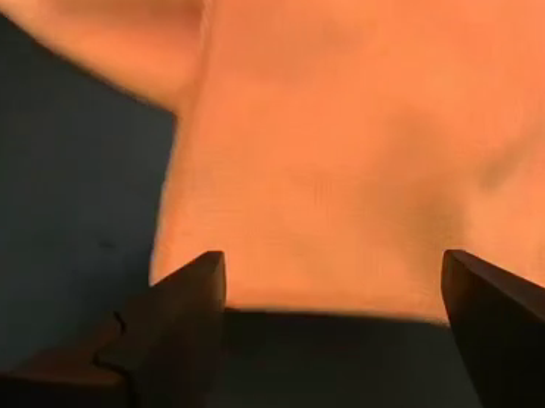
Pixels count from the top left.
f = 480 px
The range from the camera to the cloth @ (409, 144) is 159 mm.
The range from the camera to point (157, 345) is 68 mm.
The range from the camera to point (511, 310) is 77 mm.
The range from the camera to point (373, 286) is 162 mm.
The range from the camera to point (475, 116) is 153 mm.
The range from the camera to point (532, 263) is 162 mm.
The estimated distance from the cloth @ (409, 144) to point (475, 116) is 23 mm.
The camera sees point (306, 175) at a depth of 160 mm.
